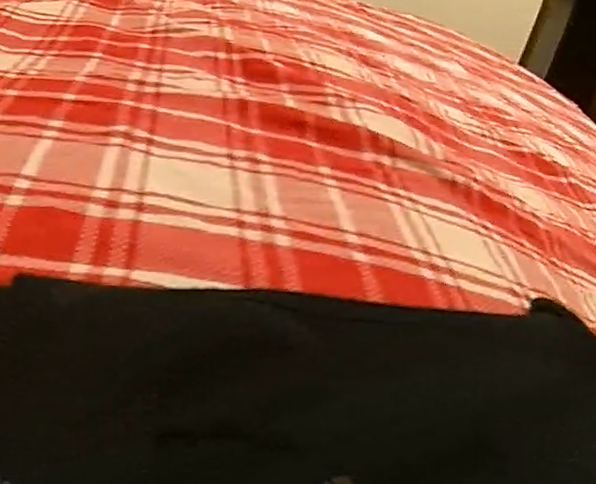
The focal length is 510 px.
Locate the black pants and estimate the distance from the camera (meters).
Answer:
[302,452], 0.136 meters

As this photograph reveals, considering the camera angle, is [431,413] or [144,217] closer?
[431,413]

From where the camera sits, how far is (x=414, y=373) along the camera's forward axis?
174mm

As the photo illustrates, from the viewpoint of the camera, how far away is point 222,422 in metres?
0.134

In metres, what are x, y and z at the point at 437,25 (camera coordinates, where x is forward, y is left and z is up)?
(1.532, -0.490, 0.721)

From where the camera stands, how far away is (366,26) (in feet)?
3.057

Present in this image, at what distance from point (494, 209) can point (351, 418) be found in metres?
0.279

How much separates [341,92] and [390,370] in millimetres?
349

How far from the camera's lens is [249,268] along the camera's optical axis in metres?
0.215

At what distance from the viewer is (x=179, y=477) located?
117mm

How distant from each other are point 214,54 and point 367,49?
350 mm

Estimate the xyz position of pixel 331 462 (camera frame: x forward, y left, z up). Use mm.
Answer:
(137, -12, -62)

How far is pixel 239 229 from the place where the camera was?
235 millimetres

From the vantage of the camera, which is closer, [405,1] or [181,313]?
[181,313]

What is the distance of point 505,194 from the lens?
0.430 metres

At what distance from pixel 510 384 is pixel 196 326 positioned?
0.129 metres

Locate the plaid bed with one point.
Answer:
(96, 120)

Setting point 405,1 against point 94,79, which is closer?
point 94,79

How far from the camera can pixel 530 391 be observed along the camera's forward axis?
19.1cm
